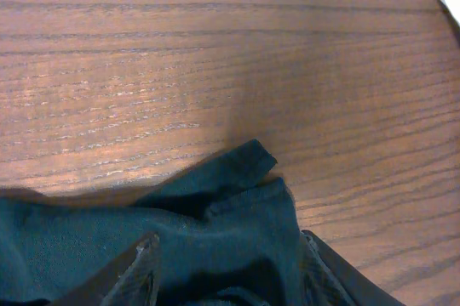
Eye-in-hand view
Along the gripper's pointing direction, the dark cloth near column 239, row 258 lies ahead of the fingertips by 5.0 centimeters.
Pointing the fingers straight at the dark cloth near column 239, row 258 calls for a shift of 0.7 centimeters right and 5.4 centimeters down.
